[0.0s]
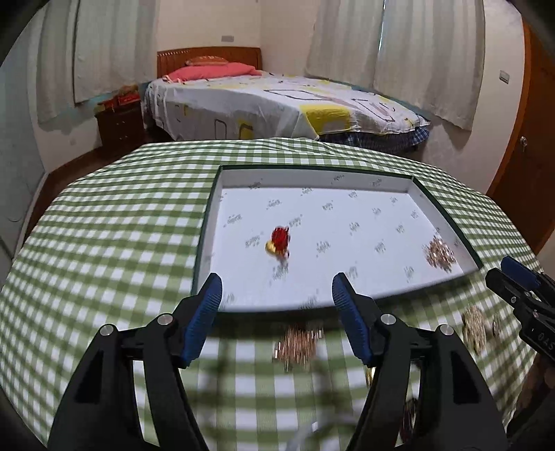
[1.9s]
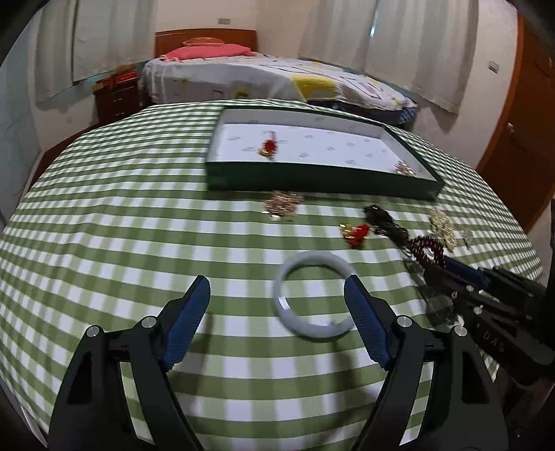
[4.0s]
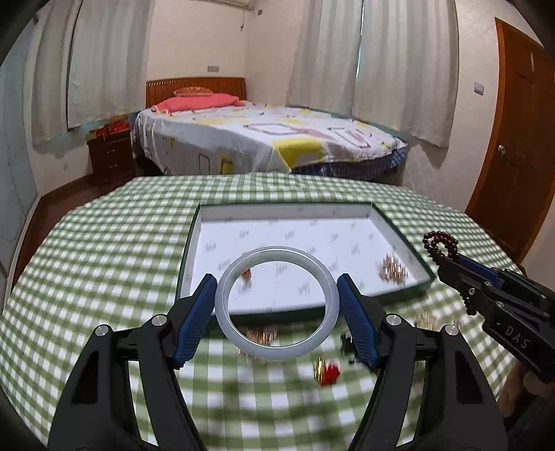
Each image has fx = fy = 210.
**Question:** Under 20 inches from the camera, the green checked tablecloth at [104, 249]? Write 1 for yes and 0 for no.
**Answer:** 1

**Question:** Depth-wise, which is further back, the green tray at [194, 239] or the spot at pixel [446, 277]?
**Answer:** the green tray at [194, 239]

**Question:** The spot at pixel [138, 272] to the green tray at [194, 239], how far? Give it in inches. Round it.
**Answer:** 4 inches

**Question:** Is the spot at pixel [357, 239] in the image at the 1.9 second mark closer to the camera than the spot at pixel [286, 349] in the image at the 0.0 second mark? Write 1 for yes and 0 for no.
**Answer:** 0

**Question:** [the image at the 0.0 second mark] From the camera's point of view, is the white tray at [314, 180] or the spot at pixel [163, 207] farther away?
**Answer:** the white tray at [314, 180]

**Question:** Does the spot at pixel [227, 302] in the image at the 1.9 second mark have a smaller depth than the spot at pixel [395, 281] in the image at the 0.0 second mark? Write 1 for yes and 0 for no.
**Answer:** 1

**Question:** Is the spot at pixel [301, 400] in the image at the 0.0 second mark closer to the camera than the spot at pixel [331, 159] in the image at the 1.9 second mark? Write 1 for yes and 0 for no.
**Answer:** 1

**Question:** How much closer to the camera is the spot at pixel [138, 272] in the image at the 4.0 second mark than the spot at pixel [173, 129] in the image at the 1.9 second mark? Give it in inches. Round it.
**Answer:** 3 inches

